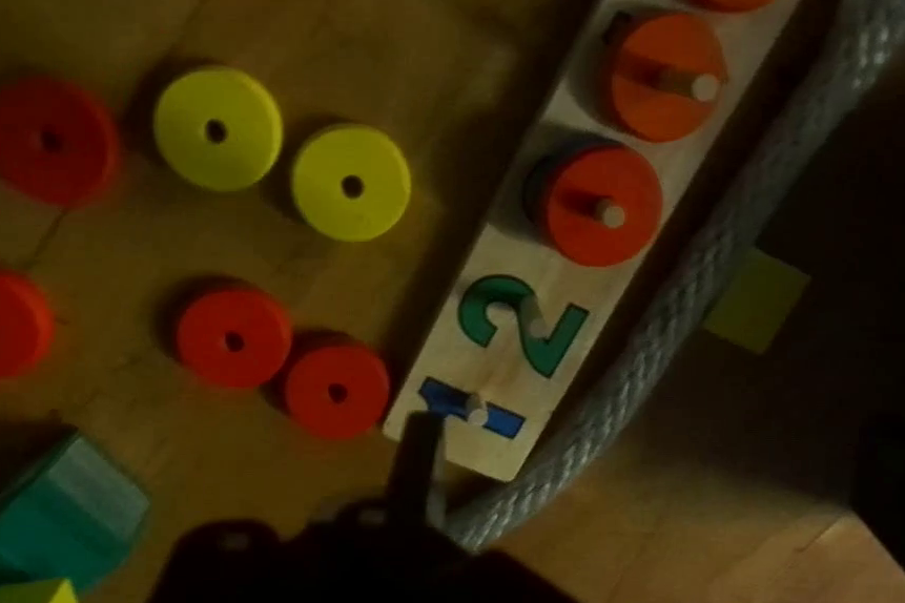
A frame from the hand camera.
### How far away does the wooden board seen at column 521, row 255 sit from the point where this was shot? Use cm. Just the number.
25.4

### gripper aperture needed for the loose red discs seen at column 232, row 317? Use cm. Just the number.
3.6

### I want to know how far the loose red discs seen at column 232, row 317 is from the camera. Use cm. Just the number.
25.4

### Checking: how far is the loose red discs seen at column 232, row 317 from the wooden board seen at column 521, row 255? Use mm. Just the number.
97

